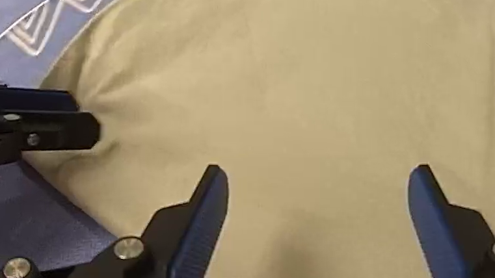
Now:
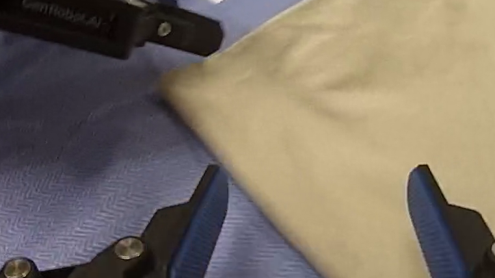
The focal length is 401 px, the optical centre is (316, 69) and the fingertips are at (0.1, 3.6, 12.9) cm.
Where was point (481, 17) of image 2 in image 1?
out of view
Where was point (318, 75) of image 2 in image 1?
[97, 86]
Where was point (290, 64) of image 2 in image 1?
[79, 88]
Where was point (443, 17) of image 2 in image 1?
out of view
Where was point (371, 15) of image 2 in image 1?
[135, 19]
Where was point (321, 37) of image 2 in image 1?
[94, 56]
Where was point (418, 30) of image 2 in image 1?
[178, 13]
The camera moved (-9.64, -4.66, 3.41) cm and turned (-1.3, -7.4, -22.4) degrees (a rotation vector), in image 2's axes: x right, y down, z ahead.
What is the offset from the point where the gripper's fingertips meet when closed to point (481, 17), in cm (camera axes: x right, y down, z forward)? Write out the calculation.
Match in image 1: out of view, so can't triangulate
Depth by eye ≈ 27.0 cm
Right of the camera ≈ 11.9 cm
Down from the camera ≈ -3.7 cm
Offset = (right, down, depth) − fingertips = (11.9, -3.7, 27.0) − (0.1, 3.6, 12.9) = (11.8, -7.3, 14.1) cm
Between the fingers? no
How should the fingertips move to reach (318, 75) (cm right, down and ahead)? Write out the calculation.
Match in image 1: (97, 86)
Lens distortion: too large to triangulate
Depth by eye ≈ 19.5 cm
Right of the camera = (x − centre x) × depth ÷ focal length = (318 − 316) × 19.5 ÷ 401 = 0.1 cm
Down from the camera = (y − centre y) × depth ÷ focal length = (75 − 69) × 19.5 ÷ 401 = 0.3 cm
Offset = (right, down, depth) − fingertips = (0.1, 0.3, 19.5) − (0.1, 3.6, 12.9) = (0.0, -3.3, 6.6) cm
Between the fingers? no
